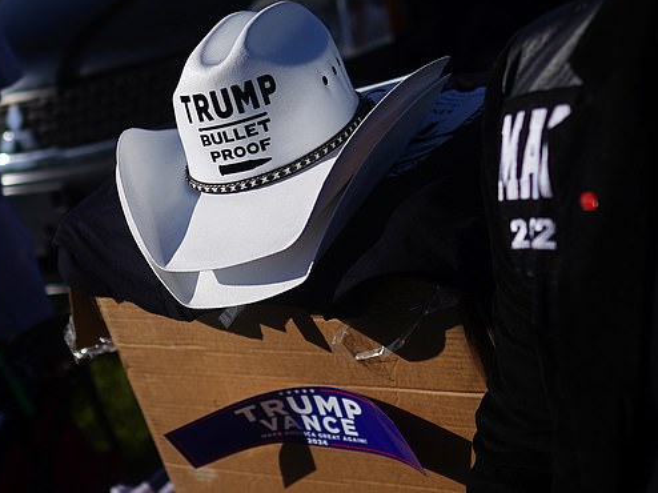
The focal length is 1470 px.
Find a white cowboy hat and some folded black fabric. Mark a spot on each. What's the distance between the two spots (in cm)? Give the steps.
White cowboy hat: pixel (249, 143), depth ≈ 133.9 cm
Folded black fabric: pixel (358, 257), depth ≈ 128.3 cm
Offset across the image ≈ 14.0 cm
Depth offset = 133.9 - 128.3 = 5.6 cm
Straight-line distance = √(offset across the image² + depth offset²) = √(14.0² + 5.6²) = 15.1 cm
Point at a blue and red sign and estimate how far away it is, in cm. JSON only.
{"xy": [293, 427], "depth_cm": 146.0}
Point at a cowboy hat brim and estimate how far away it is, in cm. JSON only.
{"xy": [247, 212], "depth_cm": 135.2}
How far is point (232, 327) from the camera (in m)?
1.441
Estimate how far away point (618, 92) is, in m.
1.040
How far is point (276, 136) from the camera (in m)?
1.332
